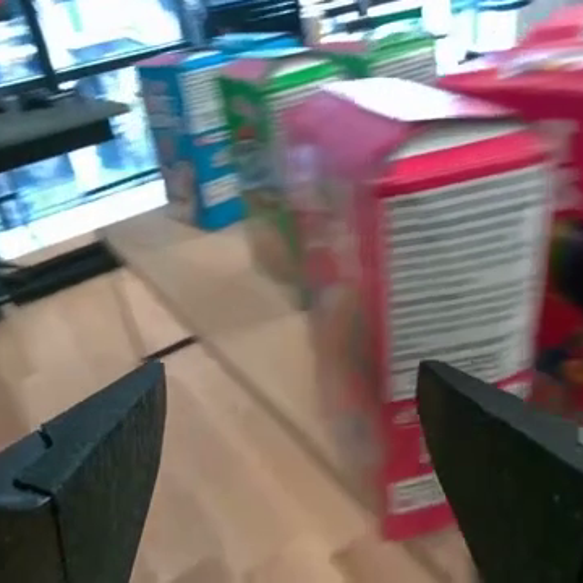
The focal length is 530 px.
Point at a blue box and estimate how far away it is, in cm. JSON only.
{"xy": [178, 73], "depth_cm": 34.8}
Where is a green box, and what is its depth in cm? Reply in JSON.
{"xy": [272, 78], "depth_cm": 23.1}
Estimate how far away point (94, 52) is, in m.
3.323
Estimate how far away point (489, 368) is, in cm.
13.3
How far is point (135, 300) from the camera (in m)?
0.648
